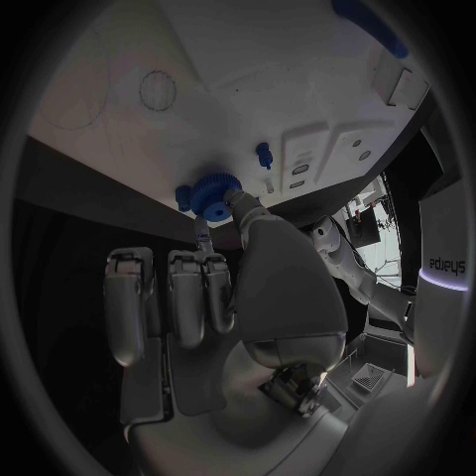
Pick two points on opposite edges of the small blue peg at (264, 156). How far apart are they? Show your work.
Physical size ≈ 2.3 cm
Endpoints: (260, 143), (268, 168)
Apparent size = √((268 - 260)² + (168 - 143)²) = 26 px
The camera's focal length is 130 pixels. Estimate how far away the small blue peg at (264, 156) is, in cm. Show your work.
Depth = focal length × physical size / apparent size = 130 × 2.3 / 26 = 11.5 cm
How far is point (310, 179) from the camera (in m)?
0.195
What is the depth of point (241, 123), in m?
0.094
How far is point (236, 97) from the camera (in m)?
0.073
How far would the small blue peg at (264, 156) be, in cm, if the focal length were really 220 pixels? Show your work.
Depth = focal length × physical size / apparent size = 220 × 2.3 / 26 = 19.5 cm
